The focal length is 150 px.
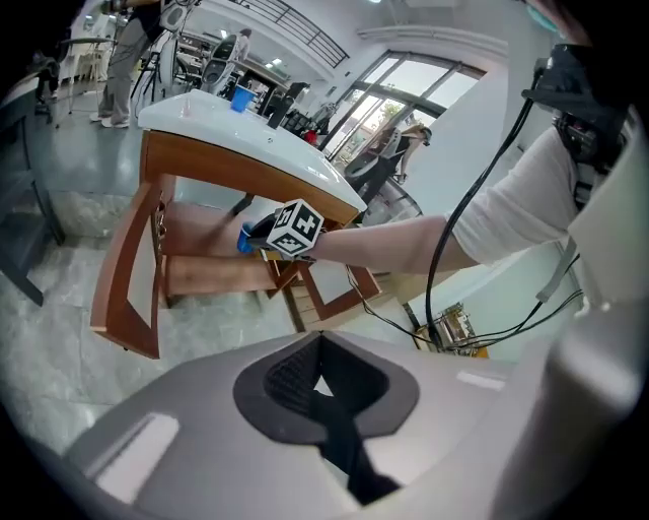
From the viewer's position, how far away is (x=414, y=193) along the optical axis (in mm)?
2029

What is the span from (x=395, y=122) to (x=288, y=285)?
161.71 inches

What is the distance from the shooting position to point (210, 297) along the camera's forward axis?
68.1cm

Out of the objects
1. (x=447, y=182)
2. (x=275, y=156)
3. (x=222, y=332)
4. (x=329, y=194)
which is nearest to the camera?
(x=275, y=156)

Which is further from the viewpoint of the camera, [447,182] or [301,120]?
[301,120]

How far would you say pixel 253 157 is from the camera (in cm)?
23.5

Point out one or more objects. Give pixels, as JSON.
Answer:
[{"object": "white sink counter", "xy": [264, 143]}]

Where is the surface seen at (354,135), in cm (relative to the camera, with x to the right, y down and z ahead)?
(85.3, -316.7, 329.4)

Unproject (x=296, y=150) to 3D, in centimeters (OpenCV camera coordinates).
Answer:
(-8.6, -37.5, 46.8)

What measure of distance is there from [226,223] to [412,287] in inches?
92.92

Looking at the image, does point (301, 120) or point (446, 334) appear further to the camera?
point (301, 120)

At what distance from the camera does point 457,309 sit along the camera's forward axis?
5.425 ft

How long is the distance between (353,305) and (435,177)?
8.096 ft

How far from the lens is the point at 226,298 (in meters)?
0.737

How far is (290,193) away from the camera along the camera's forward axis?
33.6 cm

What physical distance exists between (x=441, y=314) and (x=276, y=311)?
2.244 metres

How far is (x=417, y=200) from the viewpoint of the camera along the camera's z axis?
6.587 ft

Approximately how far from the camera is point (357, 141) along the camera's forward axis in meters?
3.253
